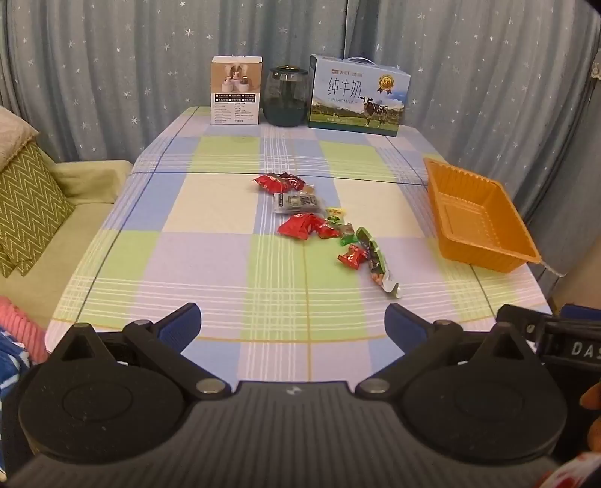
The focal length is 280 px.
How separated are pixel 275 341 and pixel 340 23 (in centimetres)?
85.8

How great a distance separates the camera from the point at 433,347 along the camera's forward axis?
0.074 m

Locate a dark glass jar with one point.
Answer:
(286,95)

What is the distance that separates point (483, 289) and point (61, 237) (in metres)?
1.233

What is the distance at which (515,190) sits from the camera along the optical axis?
103.4cm

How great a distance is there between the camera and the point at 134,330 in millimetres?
83

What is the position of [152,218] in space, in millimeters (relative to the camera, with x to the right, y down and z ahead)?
(-233, -32, 425)

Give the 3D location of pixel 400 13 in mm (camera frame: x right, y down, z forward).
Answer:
(358, -742, 656)

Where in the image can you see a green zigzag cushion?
[26,210]

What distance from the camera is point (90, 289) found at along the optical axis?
1.020 ft

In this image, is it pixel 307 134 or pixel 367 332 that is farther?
pixel 307 134

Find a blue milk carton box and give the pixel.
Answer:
[359,95]

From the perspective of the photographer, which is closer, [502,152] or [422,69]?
[422,69]

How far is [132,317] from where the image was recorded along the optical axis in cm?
29.5

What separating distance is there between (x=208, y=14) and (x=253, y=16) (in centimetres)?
14.7

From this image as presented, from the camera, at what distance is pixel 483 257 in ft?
1.259

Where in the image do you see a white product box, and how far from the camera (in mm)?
(236, 90), 657 mm

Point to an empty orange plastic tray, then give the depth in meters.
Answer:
(477,214), 0.530 meters

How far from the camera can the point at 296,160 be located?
0.594 m

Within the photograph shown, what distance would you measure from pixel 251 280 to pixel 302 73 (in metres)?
0.576

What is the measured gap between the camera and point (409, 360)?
0.226 feet

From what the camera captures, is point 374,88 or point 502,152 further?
point 502,152
